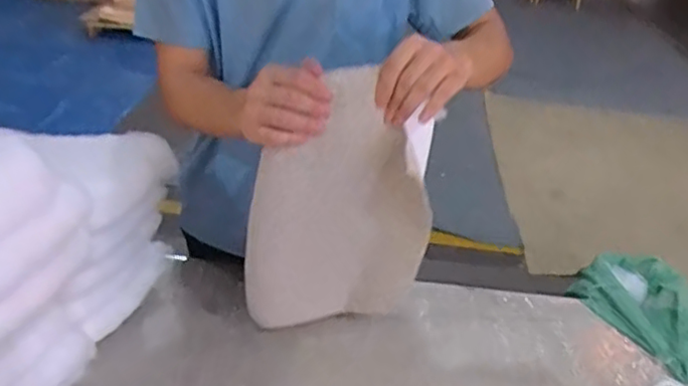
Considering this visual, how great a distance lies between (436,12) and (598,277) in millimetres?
577

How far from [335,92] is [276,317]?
1.242 ft

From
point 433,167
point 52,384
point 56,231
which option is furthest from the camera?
point 433,167

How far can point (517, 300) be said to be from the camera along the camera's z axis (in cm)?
108.6

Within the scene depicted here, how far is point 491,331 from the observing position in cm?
102.3

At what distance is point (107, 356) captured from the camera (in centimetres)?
90.0

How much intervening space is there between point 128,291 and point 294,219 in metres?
0.34

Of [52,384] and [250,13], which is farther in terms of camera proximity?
[250,13]

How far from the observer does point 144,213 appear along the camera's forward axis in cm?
90.9

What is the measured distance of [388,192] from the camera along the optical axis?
781 mm

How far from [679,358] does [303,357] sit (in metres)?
0.58

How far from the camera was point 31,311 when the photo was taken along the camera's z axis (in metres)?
0.65

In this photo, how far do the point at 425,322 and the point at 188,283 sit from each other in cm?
40.7

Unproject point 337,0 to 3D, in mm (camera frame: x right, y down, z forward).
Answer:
(-9, -268, 875)

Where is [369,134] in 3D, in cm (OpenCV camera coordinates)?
(3.0, -7.0, 74.6)

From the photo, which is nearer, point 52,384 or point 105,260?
point 52,384

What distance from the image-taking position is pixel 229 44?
90.4 centimetres

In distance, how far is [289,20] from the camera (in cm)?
89.3

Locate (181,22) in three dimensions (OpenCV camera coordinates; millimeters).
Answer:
(-246, -258, 950)

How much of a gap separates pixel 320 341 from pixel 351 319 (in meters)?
0.07

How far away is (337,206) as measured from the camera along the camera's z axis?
783mm

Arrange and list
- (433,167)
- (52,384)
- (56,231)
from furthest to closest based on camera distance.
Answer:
(433,167) > (52,384) > (56,231)
